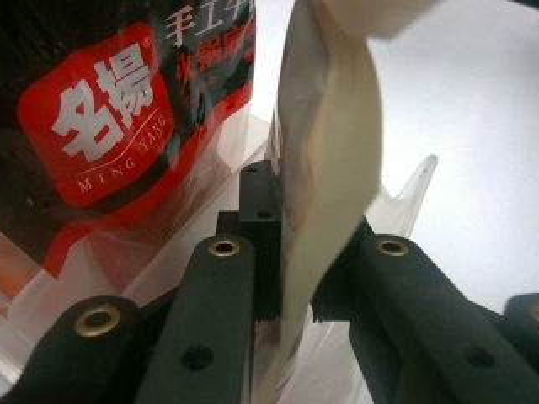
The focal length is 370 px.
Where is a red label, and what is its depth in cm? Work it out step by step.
Location: (96, 116)
Endpoints: (73, 52), (136, 177)
Size in pixels = √((136 − 73)² + (177 − 52)²) = 140 px
Actual size ≈ 3.3 cm
Depth = focal length × actual size / size in pixels = 370 × 3.3 / 140 = 8.7 cm
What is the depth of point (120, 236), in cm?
10.8
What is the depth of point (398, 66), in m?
0.347
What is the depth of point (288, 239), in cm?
8.0
